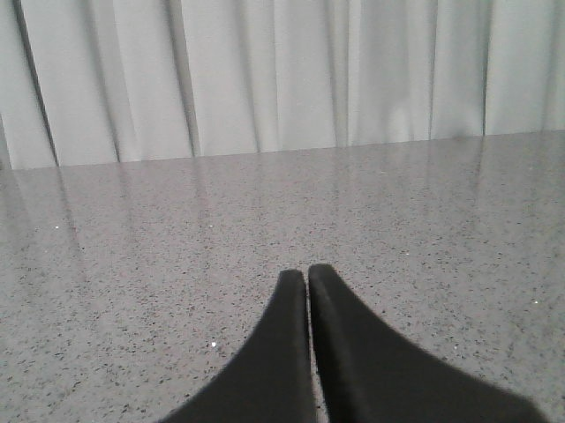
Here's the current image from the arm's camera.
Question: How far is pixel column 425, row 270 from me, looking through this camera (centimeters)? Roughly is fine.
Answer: Looks like 36 cm.

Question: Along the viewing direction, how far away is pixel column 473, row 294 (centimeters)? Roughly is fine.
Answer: Roughly 32 cm.

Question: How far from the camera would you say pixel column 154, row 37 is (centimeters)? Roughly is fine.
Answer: 70 cm.

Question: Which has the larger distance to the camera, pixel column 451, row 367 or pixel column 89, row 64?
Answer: Pixel column 89, row 64 is further.

